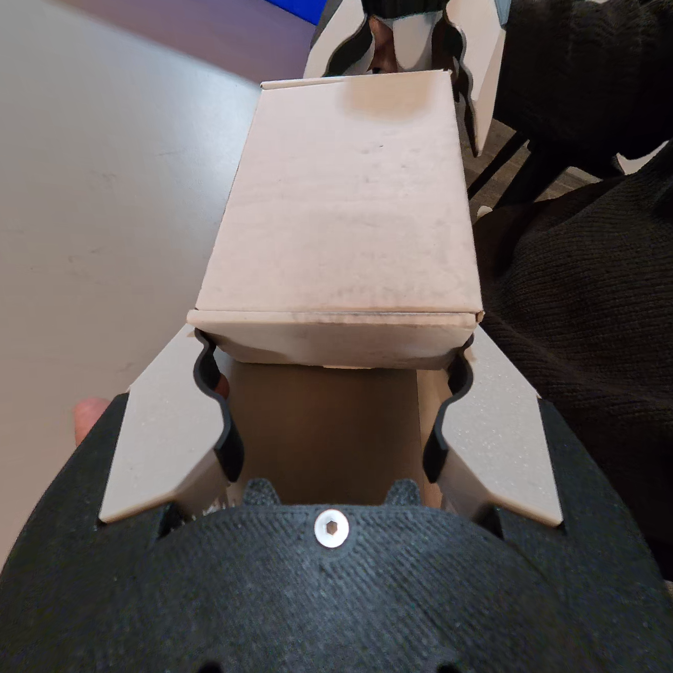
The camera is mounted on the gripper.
How far off is the point at x=124, y=658 from whoever took this picture?
Answer: It's roughly 1.5 in from the lens.
In three-dimensional space, how far apart are the point at x=101, y=60 and the point at x=124, y=658?
Answer: Straight line: 12.2 in.
From where this photo was taken, how far away is the point at x=101, y=60?
Answer: That's 7.7 in.
Let me know the depth of the point at x=153, y=77.
Answer: 8.0 in from the camera.
Estimate depth: the point at x=180, y=105.
Answer: I'd estimate 8.0 in.
If I'm looking through this camera, how far away is the point at x=114, y=318?
Answer: Depth: 5.5 in.
Estimate the distance from the camera to the point at x=553, y=219.
Answer: 11.4 in, roughly.
Measure the straight-line distance from the point at x=553, y=219 to the point at x=114, y=318.
Answer: The distance is about 15.1 in.
